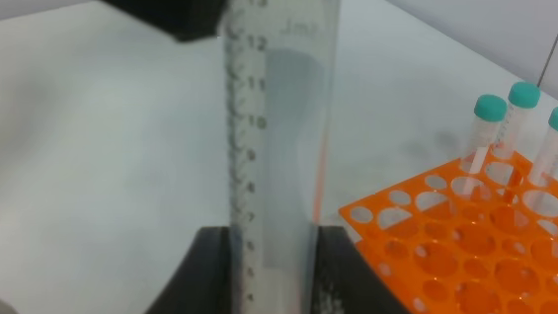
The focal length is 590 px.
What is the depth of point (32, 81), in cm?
63.6
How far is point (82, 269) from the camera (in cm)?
44.2
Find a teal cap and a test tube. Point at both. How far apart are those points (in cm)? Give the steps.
Teal cap: pixel (491, 108), depth ≈ 43.2 cm
Test tube: pixel (552, 149), depth ≈ 44.4 cm
Offset across the image ≈ 5.8 cm
Depth offset = 44.4 - 43.2 = 1.2 cm
Straight-line distance = √(offset across the image² + depth offset²) = √(5.8² + 1.2²) = 5.9 cm
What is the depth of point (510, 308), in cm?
36.9
